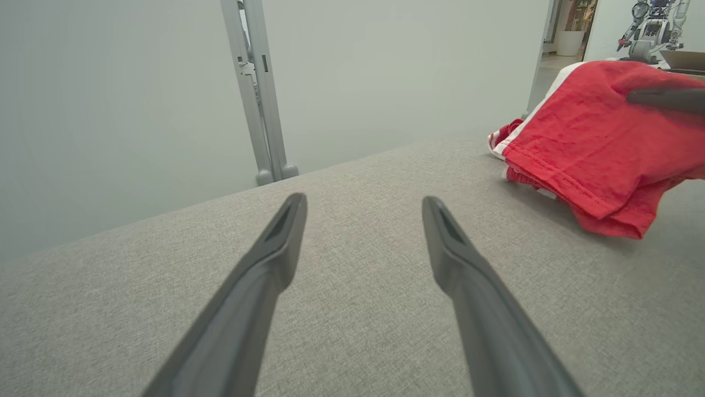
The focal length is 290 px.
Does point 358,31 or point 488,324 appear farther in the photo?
point 358,31

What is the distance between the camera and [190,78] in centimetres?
56.7

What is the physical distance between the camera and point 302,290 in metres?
0.213

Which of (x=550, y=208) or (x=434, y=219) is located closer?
(x=434, y=219)

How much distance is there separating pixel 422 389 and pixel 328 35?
2.313ft

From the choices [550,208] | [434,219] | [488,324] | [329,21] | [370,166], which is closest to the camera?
[488,324]

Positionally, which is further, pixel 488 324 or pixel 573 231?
pixel 573 231

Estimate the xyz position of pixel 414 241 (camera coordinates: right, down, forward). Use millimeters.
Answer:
(55, 37, 254)

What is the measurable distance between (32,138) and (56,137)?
35 mm

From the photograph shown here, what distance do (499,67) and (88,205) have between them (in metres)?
1.212

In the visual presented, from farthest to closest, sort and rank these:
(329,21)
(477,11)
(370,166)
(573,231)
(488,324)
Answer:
(477,11) > (329,21) > (370,166) > (573,231) > (488,324)

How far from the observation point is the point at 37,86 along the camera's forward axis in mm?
456

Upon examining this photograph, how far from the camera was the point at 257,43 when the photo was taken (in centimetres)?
59.8

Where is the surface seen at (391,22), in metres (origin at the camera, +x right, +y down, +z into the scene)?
(0.099, -0.451, 0.722)

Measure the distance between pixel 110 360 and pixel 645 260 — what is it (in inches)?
15.70

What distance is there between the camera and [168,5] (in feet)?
1.640

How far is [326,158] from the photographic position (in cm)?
80.1

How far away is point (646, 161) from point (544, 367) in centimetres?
27.9

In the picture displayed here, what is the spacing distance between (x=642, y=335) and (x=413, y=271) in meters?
0.152

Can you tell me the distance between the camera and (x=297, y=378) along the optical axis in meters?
0.161

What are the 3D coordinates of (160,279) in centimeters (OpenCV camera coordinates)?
(-15.3, 6.5, 23.1)

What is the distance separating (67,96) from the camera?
0.483 metres

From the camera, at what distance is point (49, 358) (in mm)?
174
